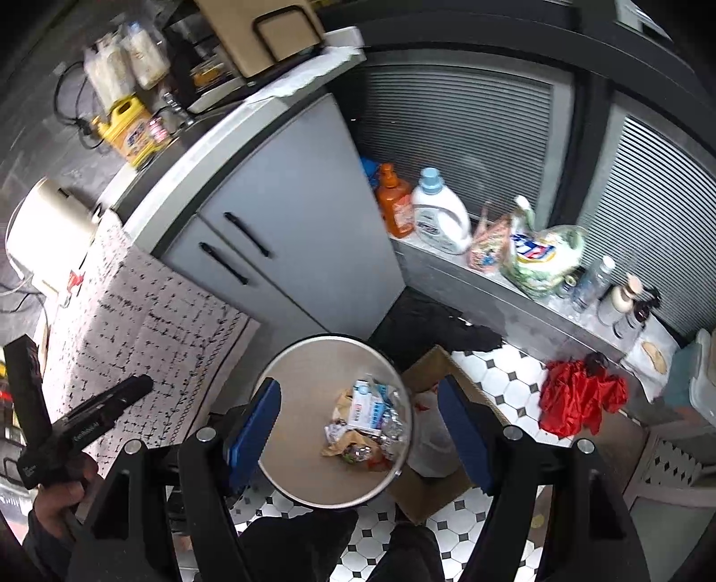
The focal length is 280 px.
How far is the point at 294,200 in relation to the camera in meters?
0.478

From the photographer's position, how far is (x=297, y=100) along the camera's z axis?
35.3cm

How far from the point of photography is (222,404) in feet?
1.815

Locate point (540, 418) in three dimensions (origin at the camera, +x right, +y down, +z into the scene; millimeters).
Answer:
(653, 401, 764)

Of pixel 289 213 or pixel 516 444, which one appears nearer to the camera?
pixel 516 444

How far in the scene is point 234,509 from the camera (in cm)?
85.2

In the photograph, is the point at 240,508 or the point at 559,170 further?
the point at 240,508

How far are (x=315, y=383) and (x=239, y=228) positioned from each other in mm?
297

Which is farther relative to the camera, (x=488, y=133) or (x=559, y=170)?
(x=488, y=133)

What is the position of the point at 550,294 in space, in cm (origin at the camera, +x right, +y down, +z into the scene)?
(49.8, -3.1, 58.6)

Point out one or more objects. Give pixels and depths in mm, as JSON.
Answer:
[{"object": "bin", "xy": [304, 372], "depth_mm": 436}, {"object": "red cloth", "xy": [577, 399], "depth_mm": 584}, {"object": "cardboard box", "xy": [439, 466], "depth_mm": 739}, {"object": "grey cabinet", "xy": [291, 242], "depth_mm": 524}]

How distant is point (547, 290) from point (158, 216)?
0.781m

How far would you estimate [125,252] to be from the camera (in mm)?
266

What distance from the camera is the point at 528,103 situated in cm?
31.7

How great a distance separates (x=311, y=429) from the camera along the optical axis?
18.97 inches

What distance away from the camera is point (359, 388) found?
0.532 meters

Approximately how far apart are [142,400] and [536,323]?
3.172ft

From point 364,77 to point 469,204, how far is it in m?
0.422
